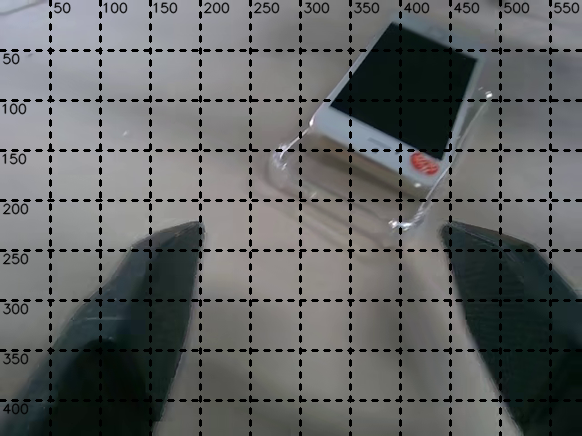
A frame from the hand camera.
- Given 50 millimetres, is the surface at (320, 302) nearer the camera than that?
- No.
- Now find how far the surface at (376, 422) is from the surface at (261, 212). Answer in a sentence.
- I get 73 millimetres.
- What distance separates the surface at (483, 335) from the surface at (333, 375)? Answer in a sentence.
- That's roughly 37 millimetres.
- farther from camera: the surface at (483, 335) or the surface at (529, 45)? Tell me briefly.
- Farther: the surface at (529, 45)
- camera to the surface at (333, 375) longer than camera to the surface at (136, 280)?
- Yes.
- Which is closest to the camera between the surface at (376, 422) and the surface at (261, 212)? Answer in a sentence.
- The surface at (376, 422) is nearer.
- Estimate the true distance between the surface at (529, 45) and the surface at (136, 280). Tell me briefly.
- 276 millimetres or so.
